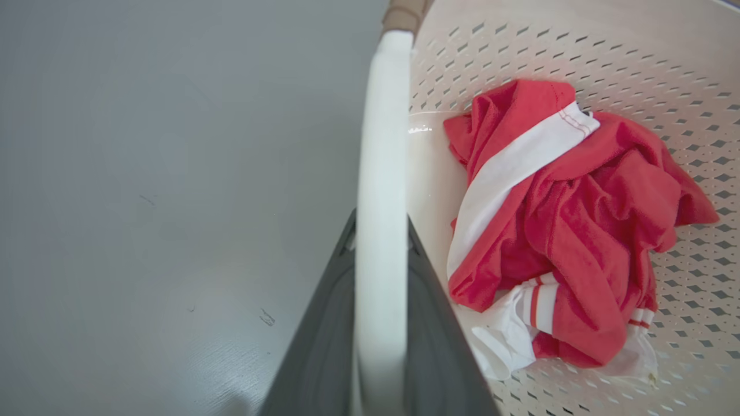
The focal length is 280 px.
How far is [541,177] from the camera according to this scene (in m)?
0.174

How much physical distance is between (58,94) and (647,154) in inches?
18.98

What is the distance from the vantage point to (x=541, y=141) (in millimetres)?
179

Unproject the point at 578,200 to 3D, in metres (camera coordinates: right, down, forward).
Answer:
(0.134, 0.001, 0.177)

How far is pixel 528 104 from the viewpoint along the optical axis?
0.600ft

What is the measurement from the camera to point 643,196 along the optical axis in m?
0.169

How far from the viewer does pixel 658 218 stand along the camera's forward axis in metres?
0.168

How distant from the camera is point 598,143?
18.0cm

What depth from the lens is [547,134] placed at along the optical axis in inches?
7.10

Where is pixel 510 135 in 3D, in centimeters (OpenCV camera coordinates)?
(9.2, -4.1, 18.2)

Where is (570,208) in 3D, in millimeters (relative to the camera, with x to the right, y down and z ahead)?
(128, 6, 177)

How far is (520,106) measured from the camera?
18.2 centimetres

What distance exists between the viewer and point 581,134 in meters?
0.180
